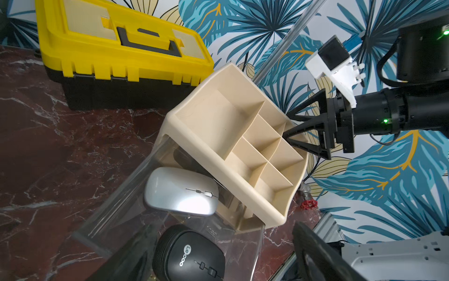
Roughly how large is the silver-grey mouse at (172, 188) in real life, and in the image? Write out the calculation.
True size ≈ 10.7 cm
Edges: (146, 185), (218, 195)
Apparent size = √((218 - 146)² + (195 - 185)²) = 73 px
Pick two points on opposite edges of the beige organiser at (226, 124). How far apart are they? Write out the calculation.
True size ≈ 20.3 cm
Edges: (187, 96), (289, 204)
Apparent size = √((289 - 187)² + (204 - 96)²) = 149 px
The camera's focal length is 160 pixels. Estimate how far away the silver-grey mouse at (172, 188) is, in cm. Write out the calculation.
Distance = focal length × true size / apparent size = 160 × 10.7 / 73 = 23.5 cm
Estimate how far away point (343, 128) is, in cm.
23.1
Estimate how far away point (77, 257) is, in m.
0.268
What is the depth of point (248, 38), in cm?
68.1
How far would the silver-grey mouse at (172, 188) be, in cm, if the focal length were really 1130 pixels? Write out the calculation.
Distance = focal length × true size / apparent size = 1130 × 10.7 / 73 = 165.6 cm
